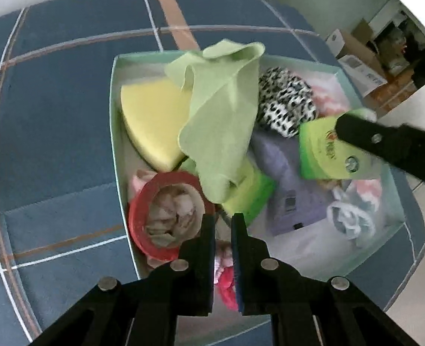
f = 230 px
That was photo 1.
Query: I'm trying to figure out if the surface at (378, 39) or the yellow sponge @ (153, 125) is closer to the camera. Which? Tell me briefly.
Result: The yellow sponge @ (153, 125) sits closer.
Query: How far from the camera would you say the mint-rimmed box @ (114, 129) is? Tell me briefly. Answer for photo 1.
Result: Close to 14.9cm.
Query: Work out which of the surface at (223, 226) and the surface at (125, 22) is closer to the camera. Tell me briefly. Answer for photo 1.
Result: The surface at (223, 226) is the nearer one.
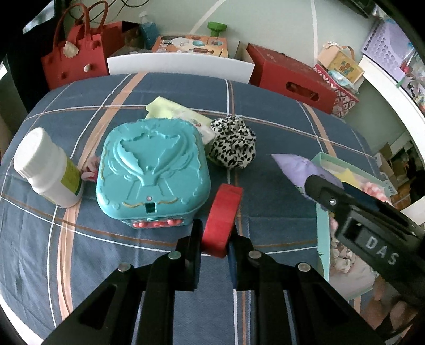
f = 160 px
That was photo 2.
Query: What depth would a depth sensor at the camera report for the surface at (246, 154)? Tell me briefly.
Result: About 18.5cm.
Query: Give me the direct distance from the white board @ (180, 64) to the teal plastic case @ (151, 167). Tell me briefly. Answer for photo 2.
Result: Estimated: 37.1cm.
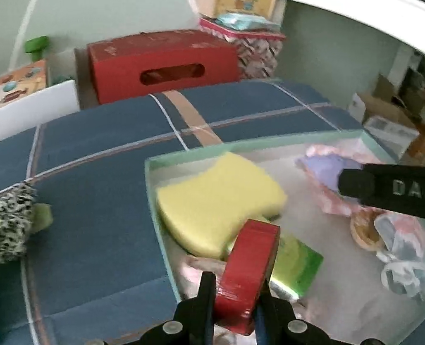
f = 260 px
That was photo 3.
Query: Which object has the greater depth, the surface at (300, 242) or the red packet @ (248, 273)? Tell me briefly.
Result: That would be the surface at (300, 242).
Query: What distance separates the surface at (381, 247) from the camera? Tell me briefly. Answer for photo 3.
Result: Close to 18.9cm.
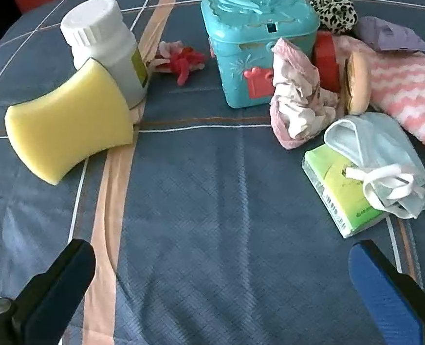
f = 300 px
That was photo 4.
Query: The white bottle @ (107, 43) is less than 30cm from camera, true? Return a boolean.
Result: true
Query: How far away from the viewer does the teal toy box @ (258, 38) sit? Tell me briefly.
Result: It's 18.1cm away.
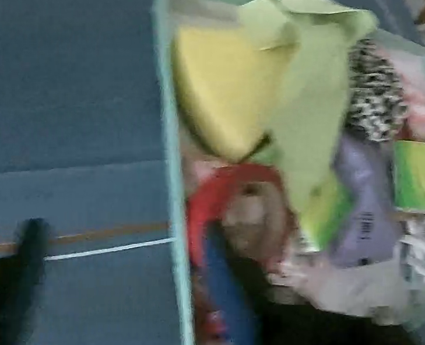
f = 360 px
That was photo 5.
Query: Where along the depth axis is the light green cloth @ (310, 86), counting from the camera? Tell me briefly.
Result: The light green cloth @ (310, 86) sits about 16.8cm away.
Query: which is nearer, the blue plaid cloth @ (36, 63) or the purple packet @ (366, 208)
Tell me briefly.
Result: The blue plaid cloth, I think.
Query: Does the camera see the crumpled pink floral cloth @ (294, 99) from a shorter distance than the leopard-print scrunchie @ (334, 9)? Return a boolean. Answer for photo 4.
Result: true
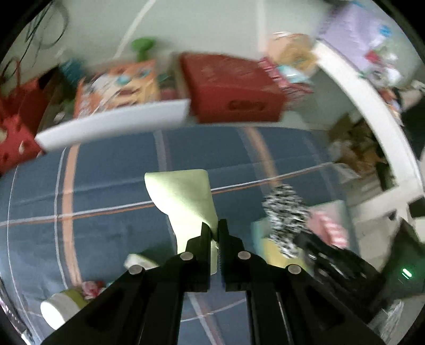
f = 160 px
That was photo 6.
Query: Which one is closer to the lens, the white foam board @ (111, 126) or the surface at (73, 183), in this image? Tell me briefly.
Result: The surface at (73, 183) is closest.
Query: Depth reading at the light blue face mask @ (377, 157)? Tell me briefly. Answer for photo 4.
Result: It's 17.5cm away.
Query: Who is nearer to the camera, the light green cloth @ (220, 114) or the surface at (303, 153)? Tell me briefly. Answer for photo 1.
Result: The light green cloth @ (220, 114) is nearer the lens.
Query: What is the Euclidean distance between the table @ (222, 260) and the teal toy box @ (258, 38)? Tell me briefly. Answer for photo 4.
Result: They're about 14.7cm apart.
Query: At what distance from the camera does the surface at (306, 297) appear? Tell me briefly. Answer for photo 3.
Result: Estimated at 15.6cm.
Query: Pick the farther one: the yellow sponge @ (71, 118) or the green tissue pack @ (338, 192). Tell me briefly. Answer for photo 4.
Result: The yellow sponge.
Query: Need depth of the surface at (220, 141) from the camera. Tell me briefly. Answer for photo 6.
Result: 37.2cm or so.
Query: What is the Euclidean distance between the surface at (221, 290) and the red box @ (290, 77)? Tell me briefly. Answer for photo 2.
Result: They're about 56.3cm apart.
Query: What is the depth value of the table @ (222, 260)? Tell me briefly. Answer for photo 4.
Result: Maybe 18.8cm.
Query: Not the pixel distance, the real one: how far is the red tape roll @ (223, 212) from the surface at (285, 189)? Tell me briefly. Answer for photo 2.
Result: Roughly 15.1cm in a straight line.
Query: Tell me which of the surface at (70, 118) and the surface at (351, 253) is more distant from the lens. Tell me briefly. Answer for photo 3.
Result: The surface at (70, 118) is more distant.
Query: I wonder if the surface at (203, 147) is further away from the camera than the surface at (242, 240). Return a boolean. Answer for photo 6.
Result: true
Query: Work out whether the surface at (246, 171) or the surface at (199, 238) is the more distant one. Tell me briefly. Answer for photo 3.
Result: The surface at (246, 171) is the farther one.
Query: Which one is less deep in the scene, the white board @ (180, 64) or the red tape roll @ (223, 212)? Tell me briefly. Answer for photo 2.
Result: The closer one is the red tape roll.
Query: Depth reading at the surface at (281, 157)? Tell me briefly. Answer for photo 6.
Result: Depth: 39.8cm.
